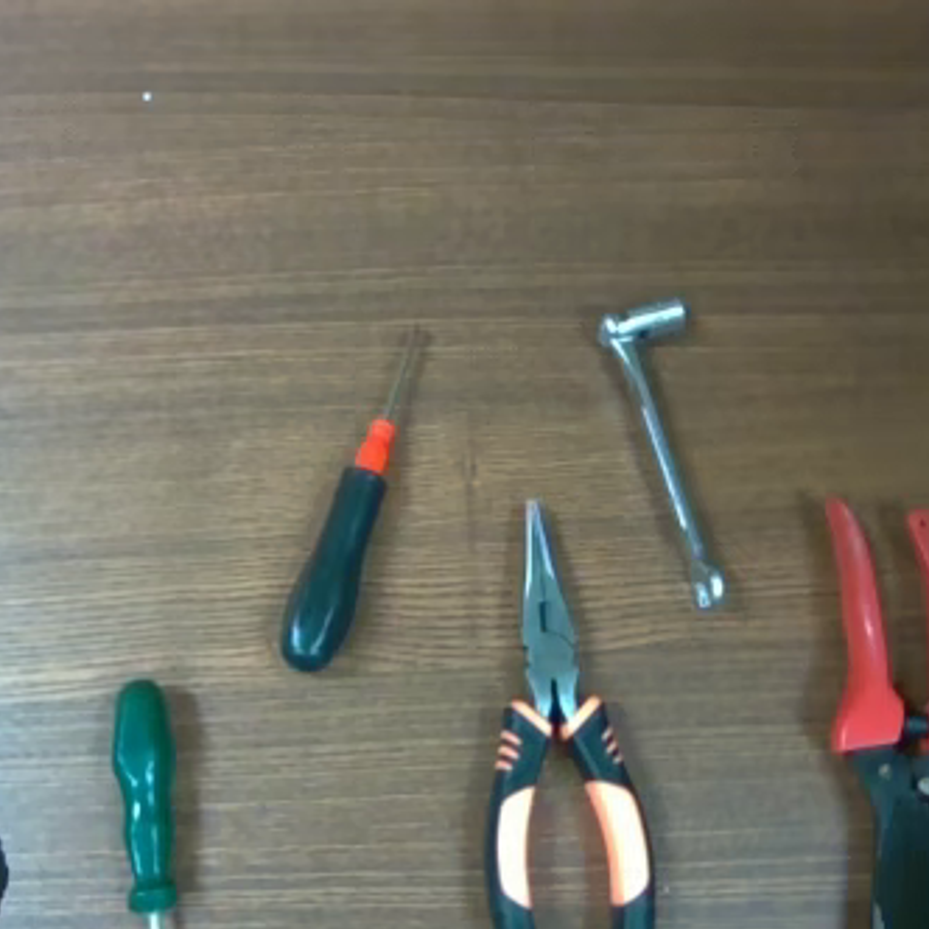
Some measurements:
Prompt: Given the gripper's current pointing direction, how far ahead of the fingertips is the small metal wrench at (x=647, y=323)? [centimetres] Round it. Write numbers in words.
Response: Thirty centimetres.

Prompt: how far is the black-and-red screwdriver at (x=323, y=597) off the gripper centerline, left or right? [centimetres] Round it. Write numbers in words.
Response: Left by four centimetres.

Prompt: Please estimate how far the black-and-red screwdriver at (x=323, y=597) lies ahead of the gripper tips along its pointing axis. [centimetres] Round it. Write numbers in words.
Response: Twenty centimetres.

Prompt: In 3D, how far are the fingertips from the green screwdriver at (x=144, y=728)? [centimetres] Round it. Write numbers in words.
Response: Twenty-three centimetres.

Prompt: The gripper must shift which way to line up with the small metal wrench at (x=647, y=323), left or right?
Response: Right.

